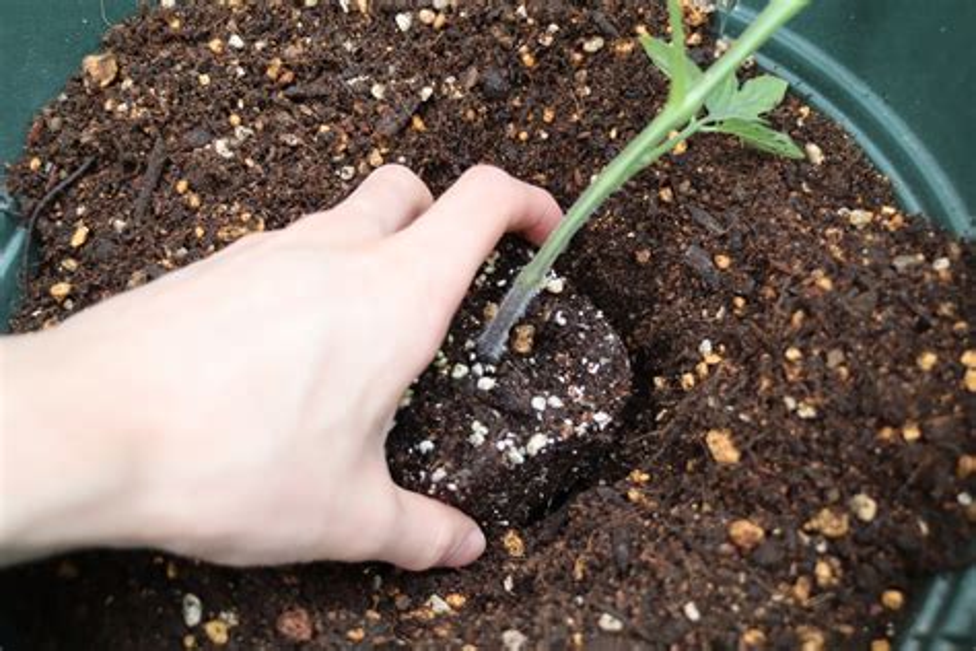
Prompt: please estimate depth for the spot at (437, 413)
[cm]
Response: 52.8 centimetres, roughly.

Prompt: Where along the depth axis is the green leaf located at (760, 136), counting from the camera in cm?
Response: Approximately 51.0 centimetres.

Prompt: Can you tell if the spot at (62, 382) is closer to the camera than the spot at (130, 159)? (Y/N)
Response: Y

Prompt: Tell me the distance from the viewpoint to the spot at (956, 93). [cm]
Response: I'd say 52.3 centimetres.

